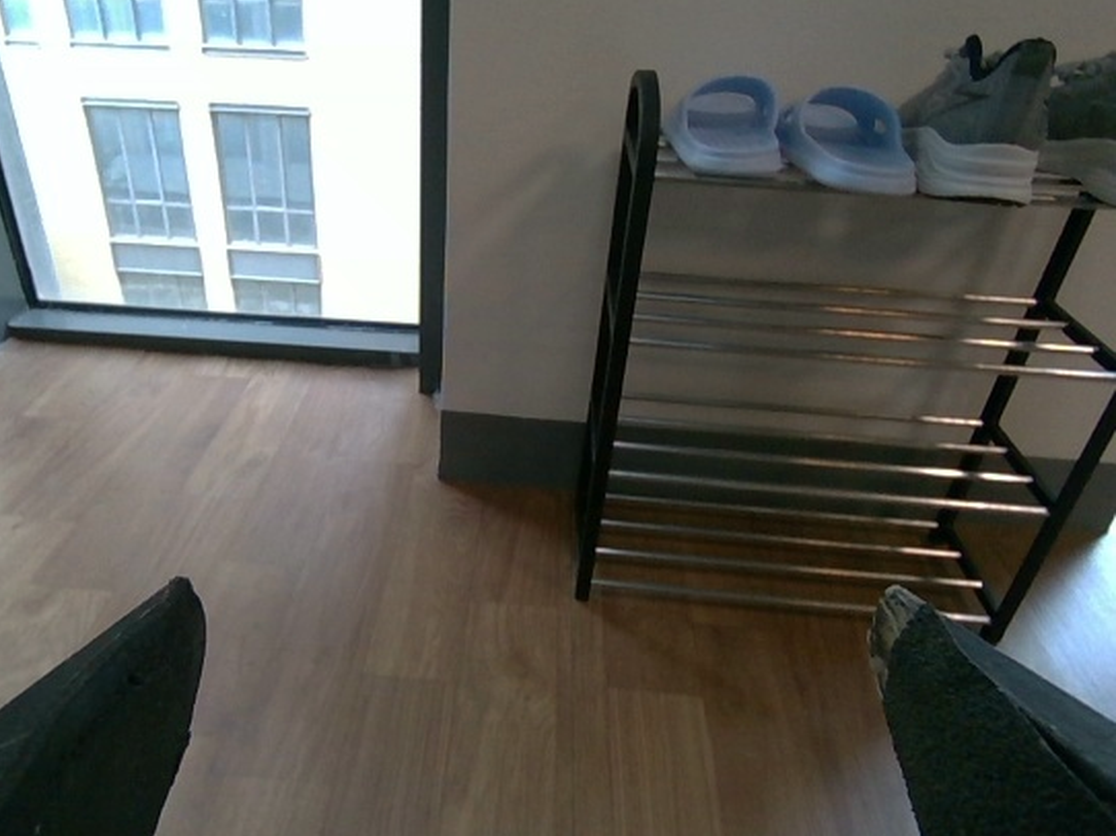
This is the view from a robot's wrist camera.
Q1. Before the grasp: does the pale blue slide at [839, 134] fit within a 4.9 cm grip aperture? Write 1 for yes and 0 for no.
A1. 0

